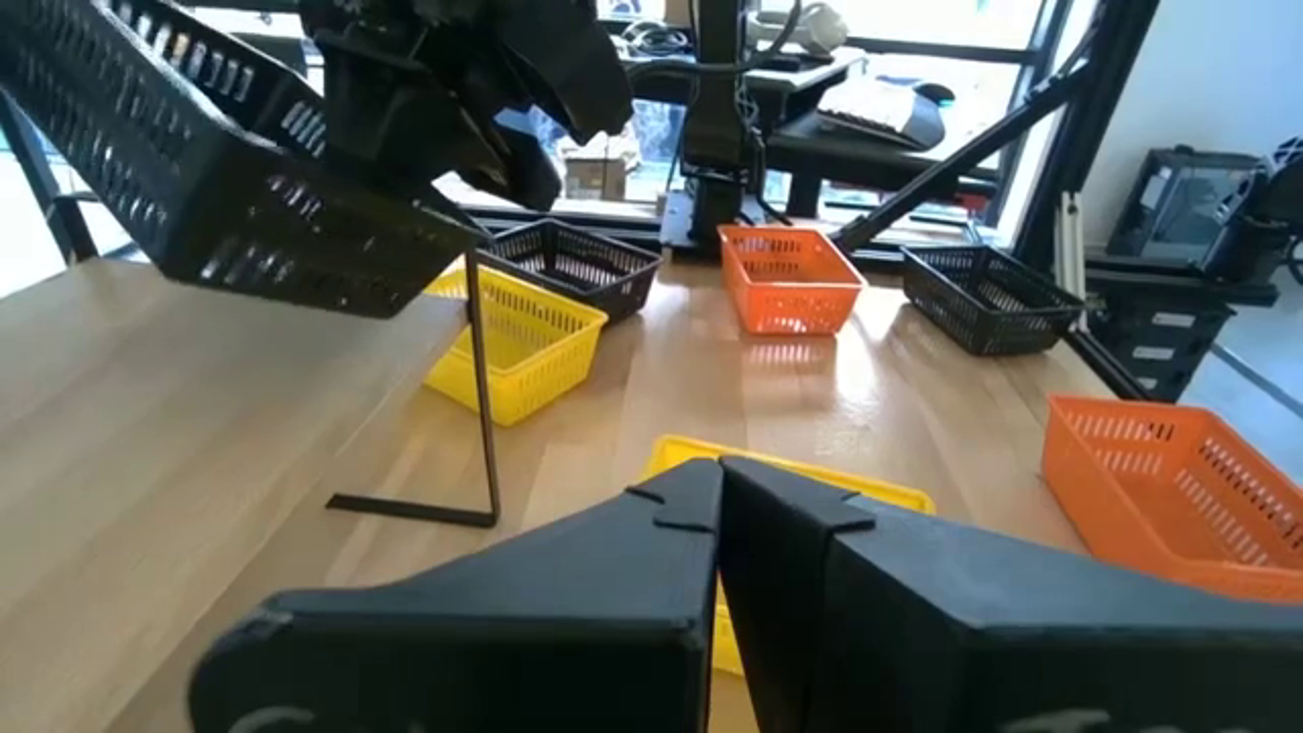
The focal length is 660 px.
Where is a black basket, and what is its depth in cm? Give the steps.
Location: (1006, 314)
Edges: (905, 252), (1054, 344)
Apparent size = sqrt((1054 - 905)^2 + (344 - 252)^2) = 175 px
Actual size ≈ 17.2 cm
Distance = focal length * actual size / apparent size = 660 * 17.2 / 175 = 64.9 cm
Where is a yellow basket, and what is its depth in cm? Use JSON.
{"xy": [540, 328], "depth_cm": 56.7}
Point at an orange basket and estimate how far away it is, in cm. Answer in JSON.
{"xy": [1183, 508], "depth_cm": 45.5}
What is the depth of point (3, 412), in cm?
22.7
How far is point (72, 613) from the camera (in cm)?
16.3
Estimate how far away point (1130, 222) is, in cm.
350.6
